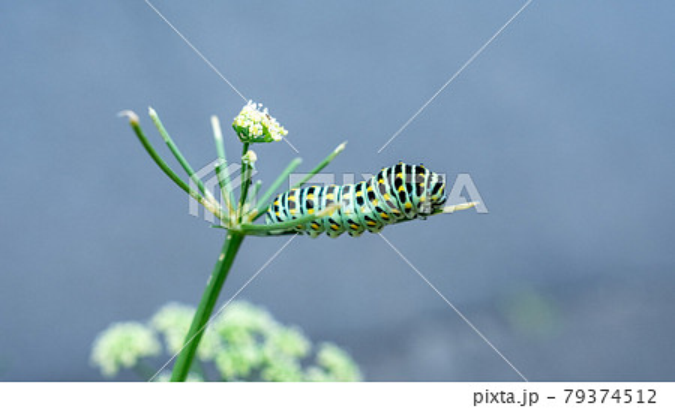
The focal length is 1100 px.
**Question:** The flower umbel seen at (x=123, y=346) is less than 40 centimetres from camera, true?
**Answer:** Yes

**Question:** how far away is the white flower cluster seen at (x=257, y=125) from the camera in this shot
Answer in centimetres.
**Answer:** About 22.6 centimetres.

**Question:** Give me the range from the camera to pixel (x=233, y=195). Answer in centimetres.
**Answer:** The depth is 23.0 centimetres.

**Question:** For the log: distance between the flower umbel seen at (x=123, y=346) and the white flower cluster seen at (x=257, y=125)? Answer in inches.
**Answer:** Looks like 3.5 inches.

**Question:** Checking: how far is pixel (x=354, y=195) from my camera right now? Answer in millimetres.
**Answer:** Maybe 246 millimetres.

